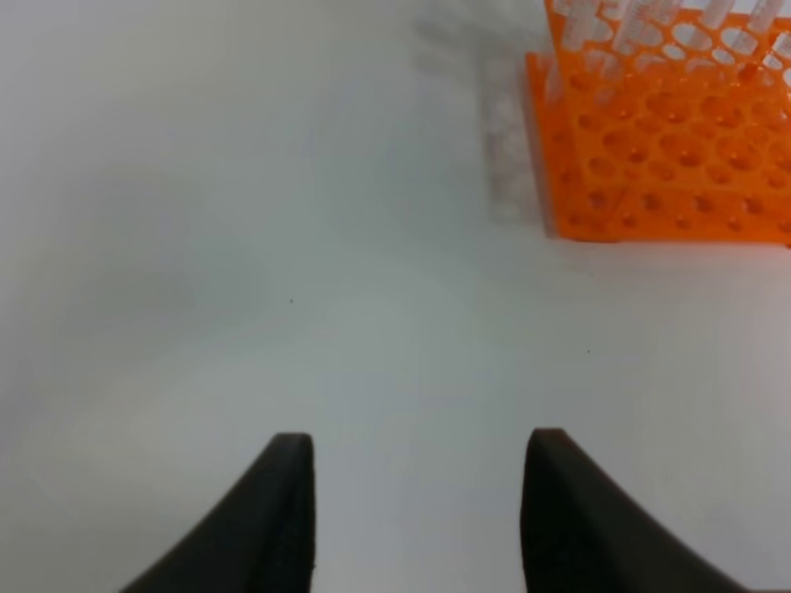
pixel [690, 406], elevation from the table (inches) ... 0
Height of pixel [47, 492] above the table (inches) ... 0
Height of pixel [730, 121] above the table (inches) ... 2
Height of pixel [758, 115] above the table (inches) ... 2
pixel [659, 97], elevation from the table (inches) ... 2
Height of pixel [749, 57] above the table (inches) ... 2
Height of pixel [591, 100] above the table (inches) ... 2
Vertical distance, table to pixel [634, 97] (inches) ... 2
